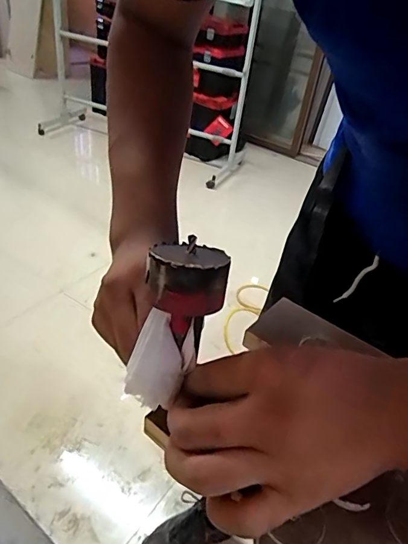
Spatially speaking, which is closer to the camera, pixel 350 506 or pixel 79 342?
pixel 350 506

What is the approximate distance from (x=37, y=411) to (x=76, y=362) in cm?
21.5

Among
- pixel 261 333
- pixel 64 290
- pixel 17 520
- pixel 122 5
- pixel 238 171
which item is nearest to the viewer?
pixel 17 520

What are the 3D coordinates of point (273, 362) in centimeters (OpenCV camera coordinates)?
(3.6, 4.7, 22.3)

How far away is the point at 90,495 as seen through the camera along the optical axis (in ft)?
3.626

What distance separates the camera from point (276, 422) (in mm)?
211

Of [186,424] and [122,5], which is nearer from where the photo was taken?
[186,424]

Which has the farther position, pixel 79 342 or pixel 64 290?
pixel 64 290

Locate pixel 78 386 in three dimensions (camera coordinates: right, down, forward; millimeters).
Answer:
(-399, 363, 1373)

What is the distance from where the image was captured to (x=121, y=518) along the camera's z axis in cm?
106.7

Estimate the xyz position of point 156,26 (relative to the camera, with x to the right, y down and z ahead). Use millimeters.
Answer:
(-45, -235, 413)

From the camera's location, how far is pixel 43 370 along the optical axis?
1392 millimetres

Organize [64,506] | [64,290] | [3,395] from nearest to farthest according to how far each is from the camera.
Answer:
[64,506], [3,395], [64,290]

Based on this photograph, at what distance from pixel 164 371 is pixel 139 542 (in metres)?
0.977

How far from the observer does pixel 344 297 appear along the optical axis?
19.92 inches

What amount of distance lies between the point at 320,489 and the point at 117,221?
257 mm

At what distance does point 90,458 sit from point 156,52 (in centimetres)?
108.4

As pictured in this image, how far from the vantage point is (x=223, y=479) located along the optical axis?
20.7 cm

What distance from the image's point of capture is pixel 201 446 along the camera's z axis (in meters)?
0.216

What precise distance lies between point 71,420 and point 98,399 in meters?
0.103

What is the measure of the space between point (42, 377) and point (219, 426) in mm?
1294

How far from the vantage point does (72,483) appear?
1.118m

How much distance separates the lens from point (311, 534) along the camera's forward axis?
0.226m
